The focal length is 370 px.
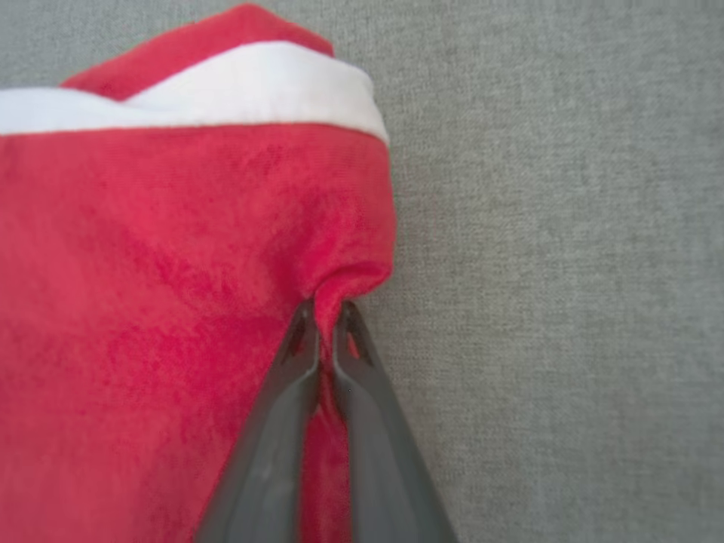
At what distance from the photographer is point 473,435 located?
0.323 feet

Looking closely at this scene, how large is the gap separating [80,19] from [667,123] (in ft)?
0.666

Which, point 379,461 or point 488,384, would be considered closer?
point 379,461

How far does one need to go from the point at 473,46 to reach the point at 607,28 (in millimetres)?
34

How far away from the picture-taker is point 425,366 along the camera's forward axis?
10.1 centimetres

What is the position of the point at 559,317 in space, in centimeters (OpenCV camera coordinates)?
(4.9, 1.2, 9.5)

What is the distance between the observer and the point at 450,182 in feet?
0.332

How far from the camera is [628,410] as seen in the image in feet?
0.303

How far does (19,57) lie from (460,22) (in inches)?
7.00

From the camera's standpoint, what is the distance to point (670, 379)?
3.58 inches

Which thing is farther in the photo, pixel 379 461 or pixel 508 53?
pixel 508 53

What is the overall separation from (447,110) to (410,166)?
1.8 centimetres

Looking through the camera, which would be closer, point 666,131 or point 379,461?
point 379,461

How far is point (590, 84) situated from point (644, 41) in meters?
0.018

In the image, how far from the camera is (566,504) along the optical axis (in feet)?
0.310

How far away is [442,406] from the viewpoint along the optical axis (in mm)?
100

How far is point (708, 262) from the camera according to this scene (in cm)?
9.0

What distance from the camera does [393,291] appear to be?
4.04 inches

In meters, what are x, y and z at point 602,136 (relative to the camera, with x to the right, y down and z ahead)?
(0.061, -0.034, 0.095)

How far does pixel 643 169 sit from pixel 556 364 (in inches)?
2.08

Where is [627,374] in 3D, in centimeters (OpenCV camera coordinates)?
(6.4, 2.5, 9.3)
